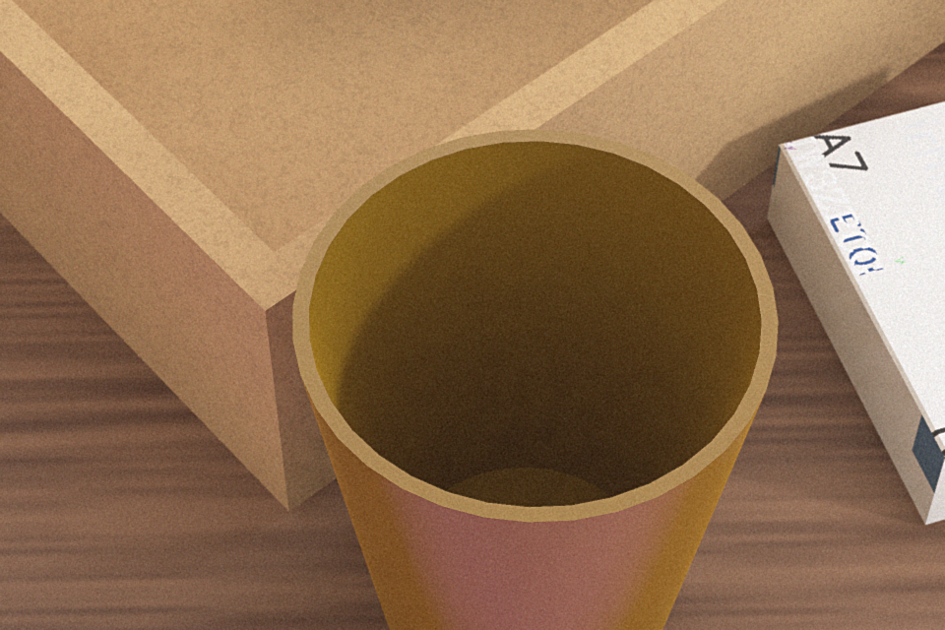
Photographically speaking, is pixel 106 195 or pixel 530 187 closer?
pixel 530 187

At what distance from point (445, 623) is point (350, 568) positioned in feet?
0.198

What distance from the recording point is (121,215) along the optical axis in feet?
1.650

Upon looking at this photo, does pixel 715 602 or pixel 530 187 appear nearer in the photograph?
pixel 530 187

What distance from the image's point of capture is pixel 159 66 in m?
0.600

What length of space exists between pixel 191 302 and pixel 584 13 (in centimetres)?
16.1

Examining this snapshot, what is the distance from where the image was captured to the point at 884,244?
1.750 ft

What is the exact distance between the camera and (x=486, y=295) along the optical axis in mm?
487

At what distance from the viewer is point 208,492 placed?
1.735 feet

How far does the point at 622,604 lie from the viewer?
0.452m

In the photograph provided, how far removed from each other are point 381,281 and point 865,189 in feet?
0.439

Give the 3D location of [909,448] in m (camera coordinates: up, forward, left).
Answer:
(-0.029, 0.520, -0.095)

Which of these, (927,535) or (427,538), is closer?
(427,538)

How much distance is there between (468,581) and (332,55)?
0.204 meters

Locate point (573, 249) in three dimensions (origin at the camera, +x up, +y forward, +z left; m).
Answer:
(0.013, 0.478, -0.020)

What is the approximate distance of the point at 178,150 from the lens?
0.583 meters

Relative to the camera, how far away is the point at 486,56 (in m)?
0.602
